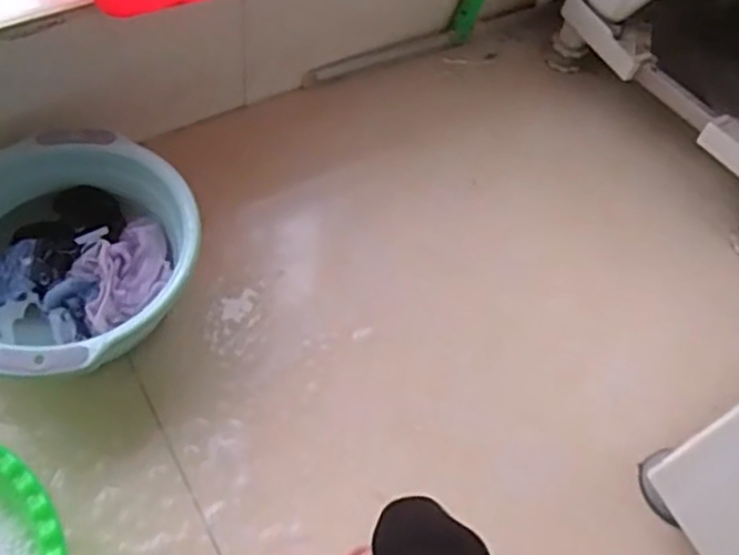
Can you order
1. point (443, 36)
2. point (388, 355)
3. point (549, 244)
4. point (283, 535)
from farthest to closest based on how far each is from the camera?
point (443, 36)
point (549, 244)
point (388, 355)
point (283, 535)

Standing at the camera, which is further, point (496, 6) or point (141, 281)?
point (496, 6)

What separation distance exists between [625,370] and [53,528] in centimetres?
59.5

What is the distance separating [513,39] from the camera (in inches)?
43.03

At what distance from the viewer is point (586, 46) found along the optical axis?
103.0 centimetres

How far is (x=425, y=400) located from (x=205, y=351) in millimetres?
240

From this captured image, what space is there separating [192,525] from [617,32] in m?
0.796

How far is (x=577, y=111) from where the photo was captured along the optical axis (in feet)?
3.483

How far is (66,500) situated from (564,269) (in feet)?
1.975

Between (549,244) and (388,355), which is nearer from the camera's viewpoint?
(388,355)

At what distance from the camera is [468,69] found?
3.538 feet

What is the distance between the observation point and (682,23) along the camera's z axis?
118.1 cm

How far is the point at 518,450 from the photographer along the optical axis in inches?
30.21

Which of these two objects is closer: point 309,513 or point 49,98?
point 309,513

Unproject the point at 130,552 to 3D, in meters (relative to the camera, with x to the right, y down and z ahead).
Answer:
(-0.218, 0.249, 0.659)

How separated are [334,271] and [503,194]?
0.257 meters

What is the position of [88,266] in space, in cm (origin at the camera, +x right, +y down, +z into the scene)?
(-29.9, -1.1, 74.6)

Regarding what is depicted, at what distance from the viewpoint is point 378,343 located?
80.7 cm

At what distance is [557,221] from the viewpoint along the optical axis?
92.5 centimetres

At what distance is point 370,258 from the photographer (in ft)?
2.910

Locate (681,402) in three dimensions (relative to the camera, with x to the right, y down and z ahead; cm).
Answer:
(32.9, 13.1, 80.2)

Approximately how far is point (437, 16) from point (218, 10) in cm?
36.2

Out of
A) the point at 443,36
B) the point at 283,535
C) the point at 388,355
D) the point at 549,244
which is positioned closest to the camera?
the point at 283,535
